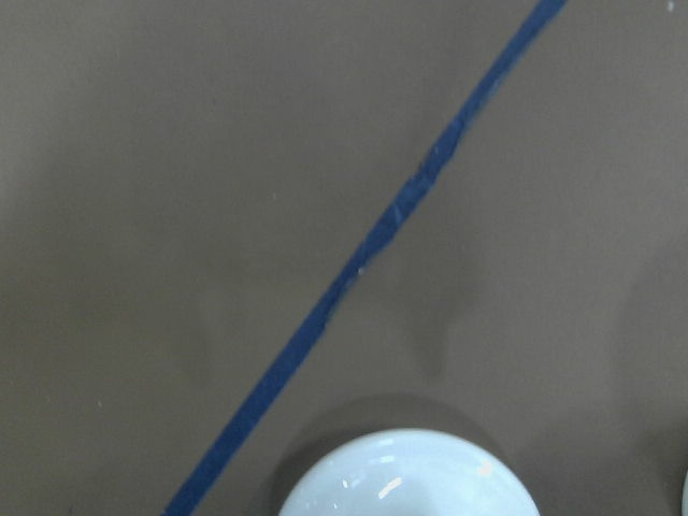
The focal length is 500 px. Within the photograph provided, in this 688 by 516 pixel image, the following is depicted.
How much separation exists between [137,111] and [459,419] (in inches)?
7.05

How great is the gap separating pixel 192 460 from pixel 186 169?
0.117m

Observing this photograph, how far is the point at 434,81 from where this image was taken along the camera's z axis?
200 mm

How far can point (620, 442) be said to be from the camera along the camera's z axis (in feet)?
0.664

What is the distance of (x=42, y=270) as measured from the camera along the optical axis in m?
0.200

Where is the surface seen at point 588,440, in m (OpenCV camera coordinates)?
(0.099, 0.073, 0.202)

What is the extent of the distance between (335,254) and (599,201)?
0.355 ft

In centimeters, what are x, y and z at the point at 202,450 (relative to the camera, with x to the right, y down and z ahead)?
(-5.7, 7.6, 20.1)

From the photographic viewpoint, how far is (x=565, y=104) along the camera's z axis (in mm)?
201

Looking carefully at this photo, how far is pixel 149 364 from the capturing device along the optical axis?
0.658 ft

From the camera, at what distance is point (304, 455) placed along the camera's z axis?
0.660ft

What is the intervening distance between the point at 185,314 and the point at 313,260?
0.183 ft

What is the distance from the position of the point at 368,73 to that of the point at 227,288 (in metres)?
0.103

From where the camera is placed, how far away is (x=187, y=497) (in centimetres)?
20.1

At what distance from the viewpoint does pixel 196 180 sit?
200mm

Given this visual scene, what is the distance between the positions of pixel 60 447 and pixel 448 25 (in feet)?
0.754

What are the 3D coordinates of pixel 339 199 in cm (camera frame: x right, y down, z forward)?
(-0.2, -2.5, 20.0)

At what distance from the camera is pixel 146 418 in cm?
20.1
